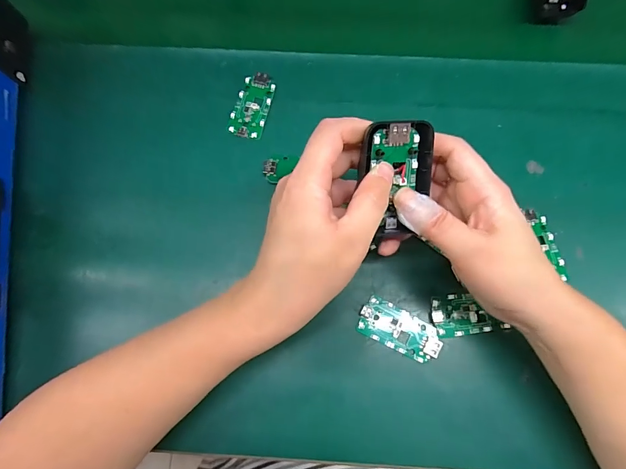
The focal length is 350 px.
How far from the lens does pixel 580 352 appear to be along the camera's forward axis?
20.1 cm

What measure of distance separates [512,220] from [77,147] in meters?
0.347

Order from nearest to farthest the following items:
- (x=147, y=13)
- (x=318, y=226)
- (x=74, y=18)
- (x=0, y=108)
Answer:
(x=318, y=226) < (x=0, y=108) < (x=74, y=18) < (x=147, y=13)

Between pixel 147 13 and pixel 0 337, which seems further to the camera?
pixel 147 13

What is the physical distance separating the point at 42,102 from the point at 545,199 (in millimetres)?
457

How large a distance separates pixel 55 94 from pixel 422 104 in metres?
0.338

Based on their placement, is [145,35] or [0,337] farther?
[145,35]

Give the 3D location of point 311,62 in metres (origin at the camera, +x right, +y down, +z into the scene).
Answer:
(-0.002, -0.163, 0.332)

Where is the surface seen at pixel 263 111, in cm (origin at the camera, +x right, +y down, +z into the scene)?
(-4.5, -11.2, 32.2)

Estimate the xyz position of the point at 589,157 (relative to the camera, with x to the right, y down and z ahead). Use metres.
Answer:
(0.244, -0.068, 0.310)

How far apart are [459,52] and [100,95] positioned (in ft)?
1.487

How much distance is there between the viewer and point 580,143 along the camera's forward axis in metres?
0.312

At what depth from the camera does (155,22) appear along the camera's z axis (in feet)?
1.363

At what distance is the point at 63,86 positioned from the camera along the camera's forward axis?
1.091 feet

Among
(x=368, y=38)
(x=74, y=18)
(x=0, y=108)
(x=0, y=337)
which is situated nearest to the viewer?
(x=0, y=337)

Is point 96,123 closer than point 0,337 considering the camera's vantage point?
No

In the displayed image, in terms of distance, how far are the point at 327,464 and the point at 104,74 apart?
421 mm

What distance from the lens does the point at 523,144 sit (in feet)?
1.020

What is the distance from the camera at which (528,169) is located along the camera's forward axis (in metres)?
0.307

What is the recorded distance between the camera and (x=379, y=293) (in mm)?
283

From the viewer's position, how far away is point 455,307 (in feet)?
0.906

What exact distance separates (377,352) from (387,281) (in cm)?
5.6

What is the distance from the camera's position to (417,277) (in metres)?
0.287
